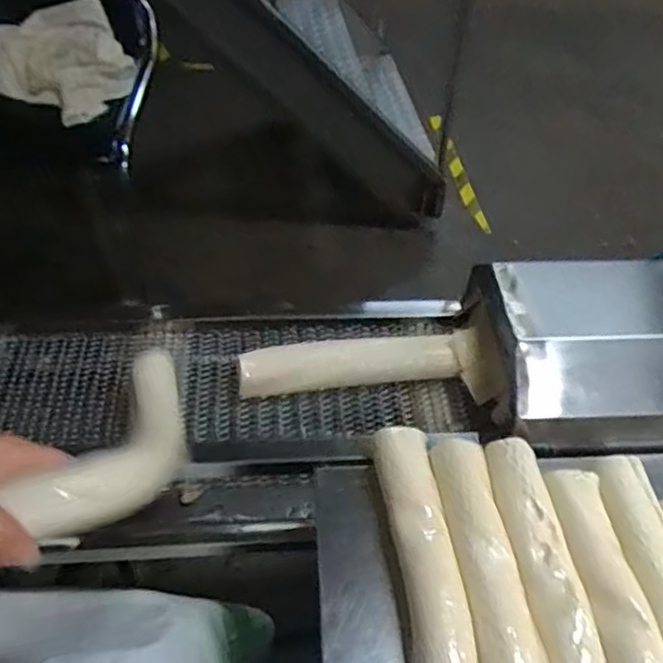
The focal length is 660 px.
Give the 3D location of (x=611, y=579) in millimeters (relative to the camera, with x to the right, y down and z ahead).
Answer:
(213, 189, 487)

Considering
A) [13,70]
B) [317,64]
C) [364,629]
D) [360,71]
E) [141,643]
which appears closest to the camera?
[364,629]

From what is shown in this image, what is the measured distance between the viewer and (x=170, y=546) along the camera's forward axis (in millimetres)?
668

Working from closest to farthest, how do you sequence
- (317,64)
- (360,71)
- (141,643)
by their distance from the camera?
(141,643)
(317,64)
(360,71)

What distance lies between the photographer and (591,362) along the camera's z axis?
1.937 feet

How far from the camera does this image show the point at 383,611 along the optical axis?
522 millimetres

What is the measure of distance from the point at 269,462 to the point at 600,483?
0.972 ft

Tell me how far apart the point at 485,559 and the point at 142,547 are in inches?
13.89

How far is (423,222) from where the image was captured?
2164 millimetres

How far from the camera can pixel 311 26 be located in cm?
202.7

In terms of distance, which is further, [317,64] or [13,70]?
[317,64]

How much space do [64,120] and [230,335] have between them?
813 millimetres

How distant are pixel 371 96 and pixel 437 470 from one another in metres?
1.936

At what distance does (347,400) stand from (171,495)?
0.754ft

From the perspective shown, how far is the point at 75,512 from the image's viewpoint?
44.3cm

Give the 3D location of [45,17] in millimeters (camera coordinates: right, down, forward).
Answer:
(-581, -639, 1412)

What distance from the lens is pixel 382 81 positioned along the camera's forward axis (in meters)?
2.246

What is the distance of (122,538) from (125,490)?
23.6 centimetres

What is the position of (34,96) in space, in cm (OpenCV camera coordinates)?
(-56.3, -44.5, 130.9)

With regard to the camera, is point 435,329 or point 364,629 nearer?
point 364,629

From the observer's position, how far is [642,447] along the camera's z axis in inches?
24.76

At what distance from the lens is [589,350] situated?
59.0 cm

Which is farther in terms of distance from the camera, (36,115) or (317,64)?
(317,64)
